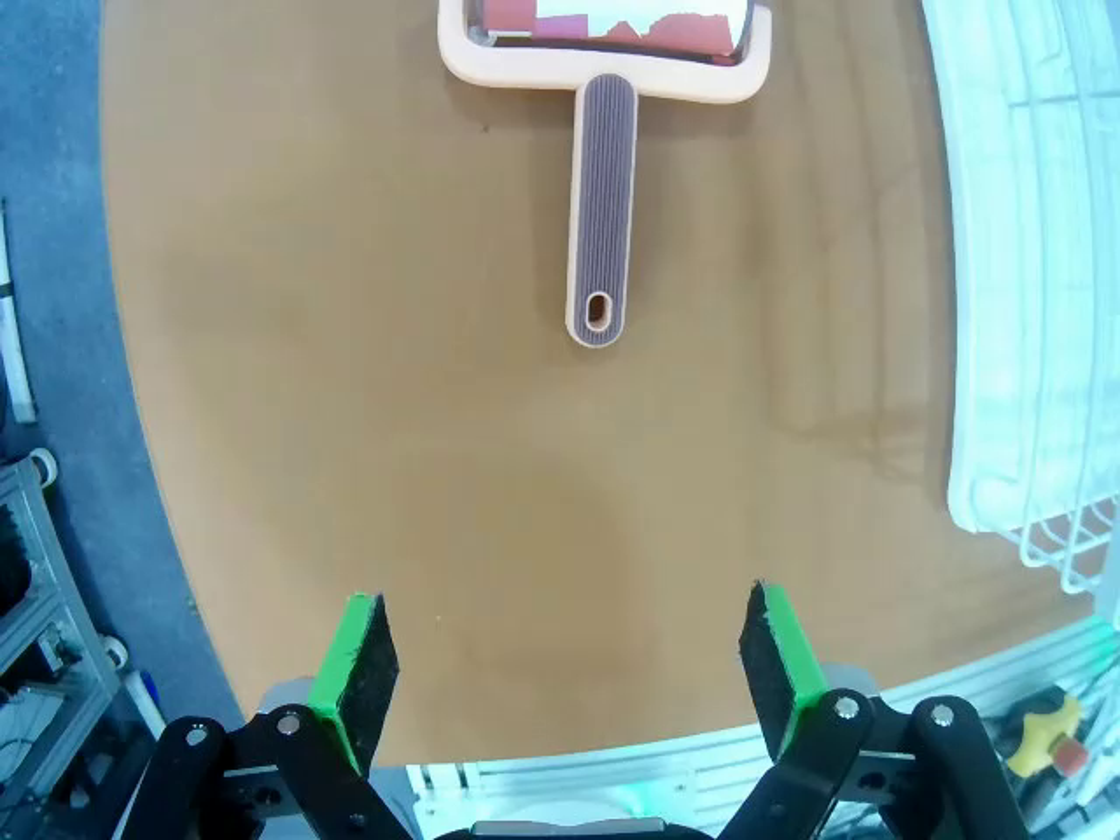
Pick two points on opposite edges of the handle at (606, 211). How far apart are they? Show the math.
Actual size ≈ 2.5 cm
Opposite edges: (571, 210), (632, 213)
Size in the image = √((632 - 571)² + (213 - 210)²) = 61 px
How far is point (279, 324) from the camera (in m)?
0.27
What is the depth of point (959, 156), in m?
0.25
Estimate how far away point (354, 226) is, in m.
0.26
